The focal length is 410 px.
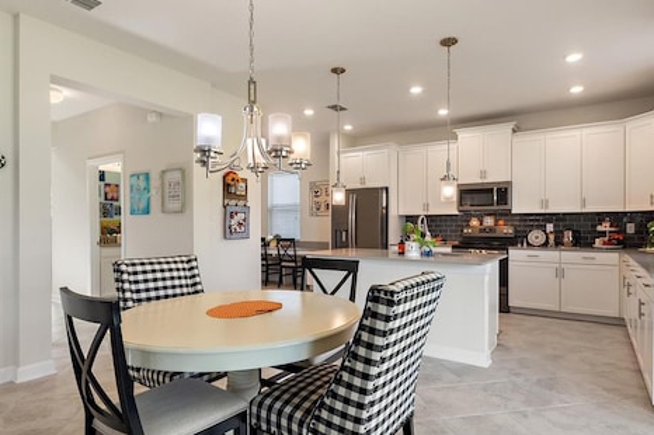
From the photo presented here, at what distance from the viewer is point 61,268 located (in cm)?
644

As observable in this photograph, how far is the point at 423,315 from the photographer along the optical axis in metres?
1.49

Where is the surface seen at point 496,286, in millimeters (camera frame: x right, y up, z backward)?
(1570, -645, -3750)

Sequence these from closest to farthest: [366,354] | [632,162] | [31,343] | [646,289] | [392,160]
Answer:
[366,354], [646,289], [31,343], [632,162], [392,160]

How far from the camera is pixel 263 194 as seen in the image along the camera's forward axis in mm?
8012

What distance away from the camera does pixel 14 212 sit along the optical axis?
3.10 m

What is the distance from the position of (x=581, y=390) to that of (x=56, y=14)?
4.57 m

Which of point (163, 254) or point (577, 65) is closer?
point (577, 65)

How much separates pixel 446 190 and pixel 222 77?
255cm

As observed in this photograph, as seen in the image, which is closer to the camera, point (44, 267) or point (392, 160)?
point (44, 267)

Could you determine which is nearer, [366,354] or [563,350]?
[366,354]

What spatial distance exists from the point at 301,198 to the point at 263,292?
16.9ft

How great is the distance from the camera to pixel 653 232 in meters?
4.11

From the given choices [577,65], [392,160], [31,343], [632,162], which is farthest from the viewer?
[392,160]

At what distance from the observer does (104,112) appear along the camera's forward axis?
18.2 ft

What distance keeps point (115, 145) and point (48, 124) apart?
222 centimetres

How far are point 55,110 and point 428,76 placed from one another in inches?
194

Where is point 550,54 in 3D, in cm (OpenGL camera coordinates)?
(197, 144, -356)

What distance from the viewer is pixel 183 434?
4.59ft

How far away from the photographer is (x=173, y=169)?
4.60 metres

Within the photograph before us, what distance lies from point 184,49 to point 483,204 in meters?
4.05

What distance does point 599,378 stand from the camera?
9.67ft

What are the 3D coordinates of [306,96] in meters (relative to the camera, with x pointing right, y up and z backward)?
(-0.23, 1.41, -4.79)
